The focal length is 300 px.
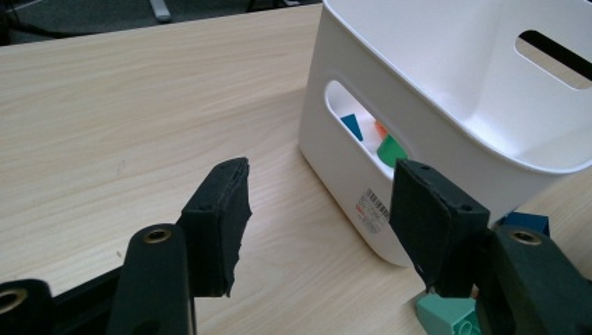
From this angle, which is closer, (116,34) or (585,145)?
(585,145)

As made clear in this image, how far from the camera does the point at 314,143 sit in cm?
26.0

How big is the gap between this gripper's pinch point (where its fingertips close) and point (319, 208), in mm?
161

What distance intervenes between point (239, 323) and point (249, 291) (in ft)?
0.072

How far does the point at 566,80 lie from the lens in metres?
0.485

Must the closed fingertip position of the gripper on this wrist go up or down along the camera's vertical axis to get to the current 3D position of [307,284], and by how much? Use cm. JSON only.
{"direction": "down", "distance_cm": 8.1}

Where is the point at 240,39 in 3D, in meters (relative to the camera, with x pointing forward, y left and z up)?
(0.411, 0.075, 0.174)

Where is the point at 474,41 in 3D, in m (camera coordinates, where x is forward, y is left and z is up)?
(0.338, -0.200, 0.142)

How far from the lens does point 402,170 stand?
0.311ft

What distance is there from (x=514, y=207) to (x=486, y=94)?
0.263 meters

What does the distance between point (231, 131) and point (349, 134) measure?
144 millimetres

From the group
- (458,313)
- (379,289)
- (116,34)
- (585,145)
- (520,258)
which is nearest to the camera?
(520,258)

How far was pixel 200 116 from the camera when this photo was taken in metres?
0.316

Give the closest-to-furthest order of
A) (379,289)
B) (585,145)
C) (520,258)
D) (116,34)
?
(520,258)
(379,289)
(585,145)
(116,34)

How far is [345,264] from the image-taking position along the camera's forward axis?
0.244 m

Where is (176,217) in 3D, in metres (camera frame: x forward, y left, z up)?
(0.246, 0.097, -0.040)

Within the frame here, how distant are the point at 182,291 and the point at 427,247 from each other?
6.2 cm

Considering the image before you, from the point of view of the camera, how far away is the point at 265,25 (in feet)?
1.453

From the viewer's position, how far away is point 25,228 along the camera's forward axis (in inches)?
8.76

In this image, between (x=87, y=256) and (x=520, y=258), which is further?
(x=87, y=256)

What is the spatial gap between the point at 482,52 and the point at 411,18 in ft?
0.402

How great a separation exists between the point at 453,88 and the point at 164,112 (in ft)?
1.122

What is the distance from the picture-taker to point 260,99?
346 mm

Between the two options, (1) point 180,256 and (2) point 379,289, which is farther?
(2) point 379,289

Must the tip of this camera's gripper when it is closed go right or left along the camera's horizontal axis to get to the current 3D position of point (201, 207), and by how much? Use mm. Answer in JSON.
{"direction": "left", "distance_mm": 32}

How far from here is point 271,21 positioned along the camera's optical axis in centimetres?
45.3

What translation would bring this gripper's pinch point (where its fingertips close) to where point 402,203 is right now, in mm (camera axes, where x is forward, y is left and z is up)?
(-18, -24, -4)
